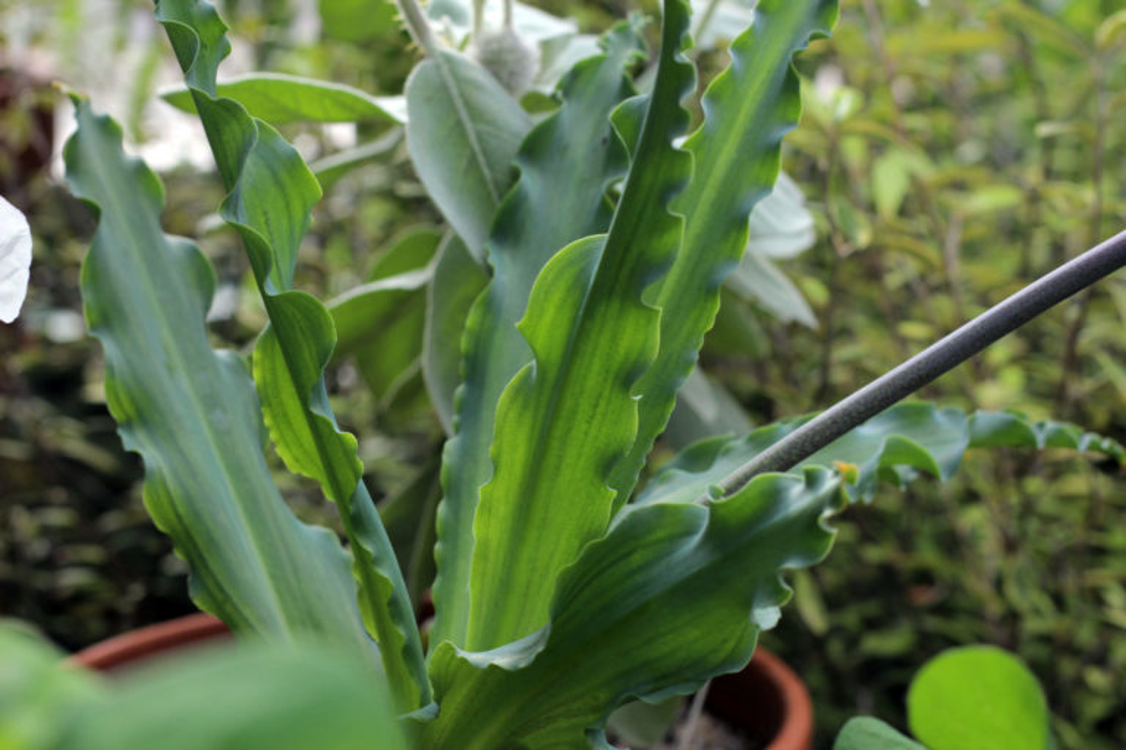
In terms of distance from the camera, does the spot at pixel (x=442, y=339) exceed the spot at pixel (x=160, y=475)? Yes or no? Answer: yes
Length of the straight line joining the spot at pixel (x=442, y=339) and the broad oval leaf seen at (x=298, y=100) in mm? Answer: 116 mm
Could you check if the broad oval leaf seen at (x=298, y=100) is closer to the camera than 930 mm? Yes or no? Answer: yes
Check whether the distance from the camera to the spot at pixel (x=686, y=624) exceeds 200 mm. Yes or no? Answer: yes
